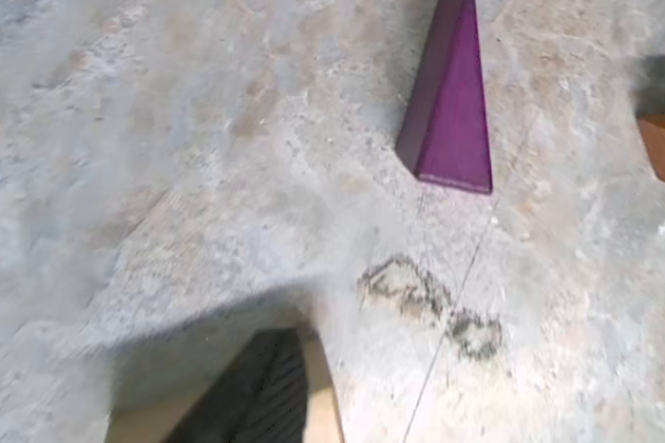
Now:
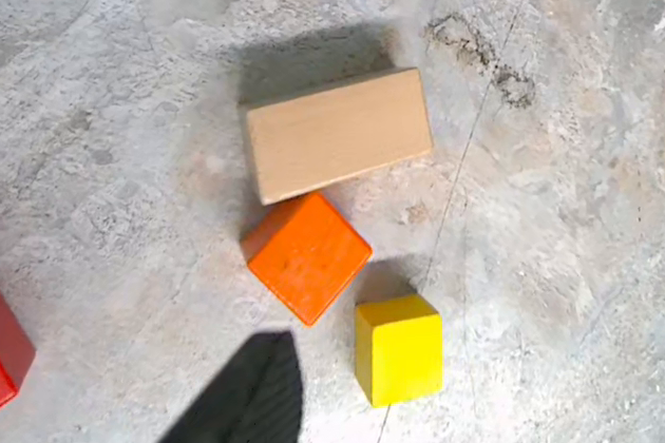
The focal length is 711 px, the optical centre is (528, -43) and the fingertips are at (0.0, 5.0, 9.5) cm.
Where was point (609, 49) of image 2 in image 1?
[599, 267]
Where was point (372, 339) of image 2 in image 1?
out of view
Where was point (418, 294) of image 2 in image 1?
out of view
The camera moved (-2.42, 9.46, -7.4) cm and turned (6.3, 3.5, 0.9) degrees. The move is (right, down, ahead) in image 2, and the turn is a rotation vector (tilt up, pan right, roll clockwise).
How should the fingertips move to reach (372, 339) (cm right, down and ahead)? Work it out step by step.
In image 1: out of view, so can't triangulate
Depth by eye ≈ 24.0 cm
Right of the camera ≈ -5.3 cm
Down from the camera ≈ 12.0 cm
From the fingertips = (right, down, depth) − fingertips = (-5.3, 12.0, 24.0) − (0.0, 5.0, 9.5) = (-5.3, 7.0, 14.5) cm
Between the fingers? no
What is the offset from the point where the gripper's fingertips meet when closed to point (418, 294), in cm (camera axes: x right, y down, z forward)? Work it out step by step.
In image 1: out of view, so can't triangulate
Depth by eye ≈ 26.4 cm
Right of the camera ≈ -4.1 cm
Down from the camera ≈ 11.7 cm
From the fingertips = (right, down, depth) − fingertips = (-4.1, 11.7, 26.4) − (0.0, 5.0, 9.5) = (-4.1, 6.7, 16.9) cm
Between the fingers? no
